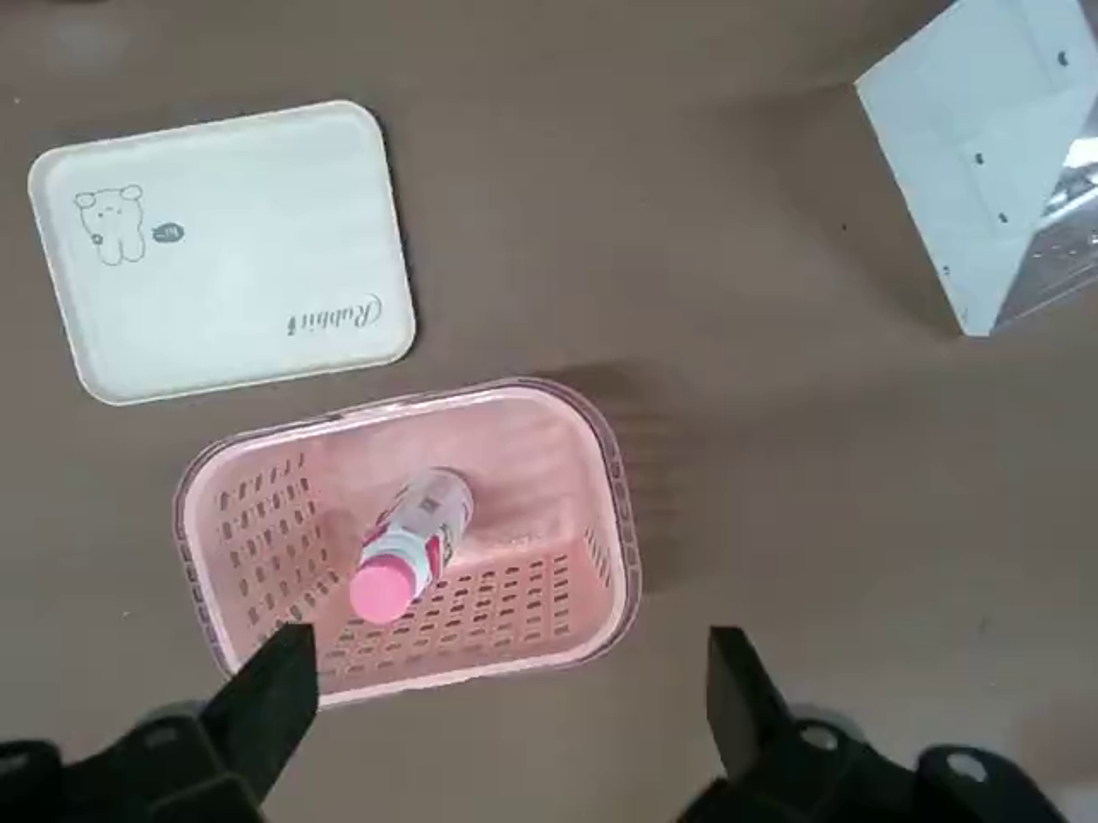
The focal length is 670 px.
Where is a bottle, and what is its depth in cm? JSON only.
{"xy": [407, 546], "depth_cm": 43.3}
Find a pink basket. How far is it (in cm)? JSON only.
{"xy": [592, 498], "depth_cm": 45.2}
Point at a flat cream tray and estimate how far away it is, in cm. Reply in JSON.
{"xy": [223, 249], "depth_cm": 57.3}
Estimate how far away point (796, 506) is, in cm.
60.7
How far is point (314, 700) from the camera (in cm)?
13.8
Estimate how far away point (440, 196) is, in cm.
56.8
